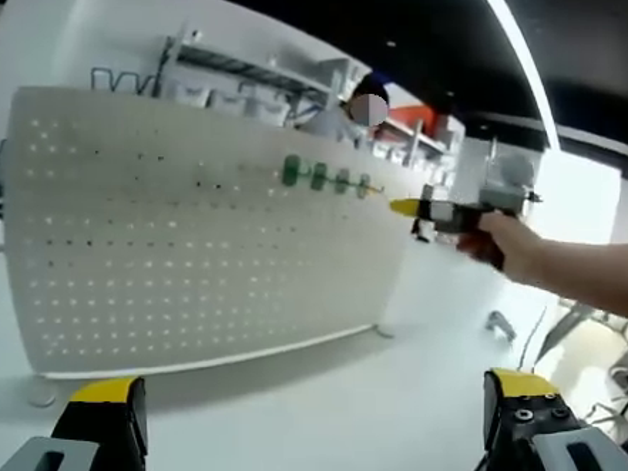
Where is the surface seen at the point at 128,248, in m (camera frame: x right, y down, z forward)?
(-0.217, 0.015, 0.307)

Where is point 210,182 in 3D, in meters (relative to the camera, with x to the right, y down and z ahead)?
(-0.126, -0.064, 0.348)

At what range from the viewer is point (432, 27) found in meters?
2.340

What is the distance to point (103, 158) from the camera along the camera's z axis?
258 millimetres

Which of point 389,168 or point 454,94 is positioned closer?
point 389,168

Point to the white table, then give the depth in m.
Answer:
(279,457), 0.294 m

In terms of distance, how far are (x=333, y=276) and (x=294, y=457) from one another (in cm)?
32.1

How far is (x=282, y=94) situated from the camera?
2951 mm

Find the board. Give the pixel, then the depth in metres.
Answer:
(135, 258), 0.316 metres

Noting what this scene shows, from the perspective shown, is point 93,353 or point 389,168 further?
point 389,168

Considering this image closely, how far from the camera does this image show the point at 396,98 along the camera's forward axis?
3983mm

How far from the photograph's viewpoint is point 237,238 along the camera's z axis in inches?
15.63

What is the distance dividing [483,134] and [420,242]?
161.00 inches

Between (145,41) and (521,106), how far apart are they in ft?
15.751

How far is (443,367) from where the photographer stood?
0.558m

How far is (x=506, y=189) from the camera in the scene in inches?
12.48

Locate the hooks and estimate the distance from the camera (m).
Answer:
(318, 175), 0.447 m

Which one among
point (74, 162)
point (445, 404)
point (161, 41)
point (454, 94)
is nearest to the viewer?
point (74, 162)

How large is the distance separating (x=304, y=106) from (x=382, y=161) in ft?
9.435

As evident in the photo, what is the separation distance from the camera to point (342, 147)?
458 mm
